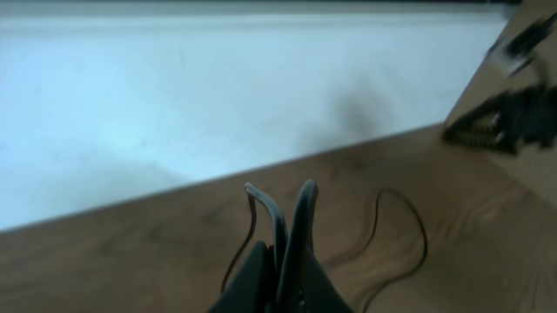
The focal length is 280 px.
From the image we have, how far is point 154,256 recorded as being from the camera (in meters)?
0.53

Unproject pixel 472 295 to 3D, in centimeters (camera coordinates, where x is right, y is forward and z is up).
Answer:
(38.8, 56.6, -28.1)

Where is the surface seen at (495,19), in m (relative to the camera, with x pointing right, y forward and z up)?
(0.579, 0.754, 0.370)

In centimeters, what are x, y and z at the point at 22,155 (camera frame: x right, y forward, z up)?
(-40.6, 44.0, 0.2)

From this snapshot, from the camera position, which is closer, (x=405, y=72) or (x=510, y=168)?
(x=405, y=72)

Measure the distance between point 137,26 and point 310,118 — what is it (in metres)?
0.41

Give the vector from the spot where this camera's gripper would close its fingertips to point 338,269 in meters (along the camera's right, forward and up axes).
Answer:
(0.117, 0.469, -0.193)

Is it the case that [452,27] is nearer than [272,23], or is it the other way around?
[272,23]

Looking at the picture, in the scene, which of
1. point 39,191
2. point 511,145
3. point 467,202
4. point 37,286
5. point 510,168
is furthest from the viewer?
point 510,168

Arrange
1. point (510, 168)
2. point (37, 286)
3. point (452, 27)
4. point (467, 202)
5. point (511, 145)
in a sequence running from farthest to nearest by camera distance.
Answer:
1. point (510, 168)
2. point (467, 202)
3. point (452, 27)
4. point (37, 286)
5. point (511, 145)

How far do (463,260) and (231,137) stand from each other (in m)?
0.58

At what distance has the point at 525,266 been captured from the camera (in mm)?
635

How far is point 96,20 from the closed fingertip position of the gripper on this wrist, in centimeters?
42.4

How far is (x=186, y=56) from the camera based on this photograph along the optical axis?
45.0 cm

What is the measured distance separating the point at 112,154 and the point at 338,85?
1.594ft

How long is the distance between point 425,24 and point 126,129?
67.2cm

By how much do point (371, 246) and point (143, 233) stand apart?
1.555ft

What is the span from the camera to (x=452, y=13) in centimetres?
66.9

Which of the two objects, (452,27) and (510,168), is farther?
(510,168)

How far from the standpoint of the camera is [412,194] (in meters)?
0.75

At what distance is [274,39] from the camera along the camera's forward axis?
50.0cm

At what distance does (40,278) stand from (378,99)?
0.81 m

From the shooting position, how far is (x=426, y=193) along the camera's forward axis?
0.76 meters

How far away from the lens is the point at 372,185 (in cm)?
74.8

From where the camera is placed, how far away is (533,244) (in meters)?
0.68

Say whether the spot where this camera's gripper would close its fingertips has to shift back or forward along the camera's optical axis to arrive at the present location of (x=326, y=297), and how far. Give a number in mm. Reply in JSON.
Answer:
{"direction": "back", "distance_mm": 35}

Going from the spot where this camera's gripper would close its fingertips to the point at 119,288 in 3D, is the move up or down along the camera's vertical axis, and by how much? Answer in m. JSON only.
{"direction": "down", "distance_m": 0.192}
